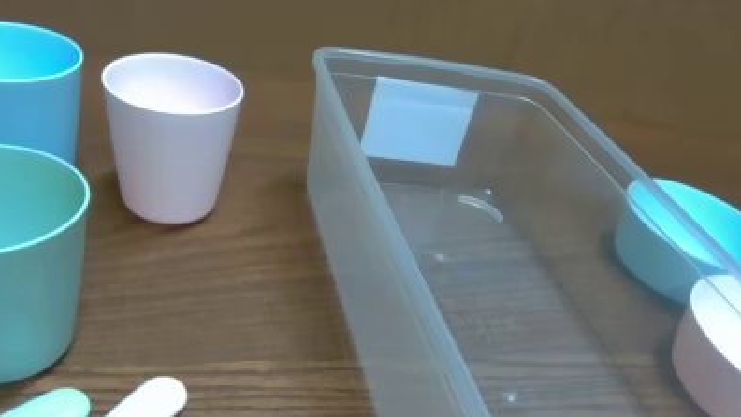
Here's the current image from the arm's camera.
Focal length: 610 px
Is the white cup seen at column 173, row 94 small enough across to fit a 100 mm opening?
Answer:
Yes.
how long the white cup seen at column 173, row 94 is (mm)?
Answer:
102
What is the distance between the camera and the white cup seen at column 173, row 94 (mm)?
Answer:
374
